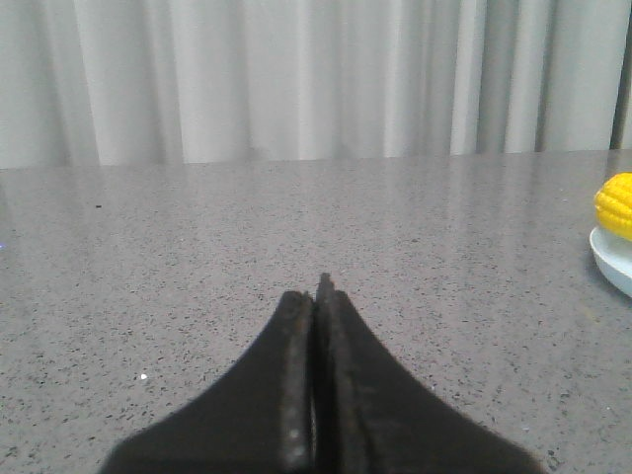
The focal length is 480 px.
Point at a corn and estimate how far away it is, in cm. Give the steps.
Position in the image: (613, 199)
Opposite edges: (612, 177), (612, 232)
Size in pixels = 232 - 177 = 55 px
Actual size ≈ 4.2 cm
Distance from the camera = focal length · actual size / size in pixels = 480 · 4.2 / 55 = 36.7 cm
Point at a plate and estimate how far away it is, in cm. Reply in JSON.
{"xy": [610, 249], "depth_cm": 37.3}
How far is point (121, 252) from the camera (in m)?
0.42
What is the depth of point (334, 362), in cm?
8.8
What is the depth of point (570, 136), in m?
0.76
